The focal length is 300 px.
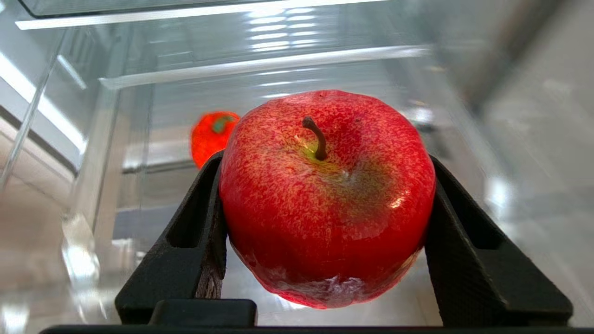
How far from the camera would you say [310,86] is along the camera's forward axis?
1.299 ft

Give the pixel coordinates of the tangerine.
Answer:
(211,134)

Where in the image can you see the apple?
(325, 195)

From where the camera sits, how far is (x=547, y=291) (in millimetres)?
67

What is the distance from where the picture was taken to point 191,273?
6.8 cm

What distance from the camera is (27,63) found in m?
0.291
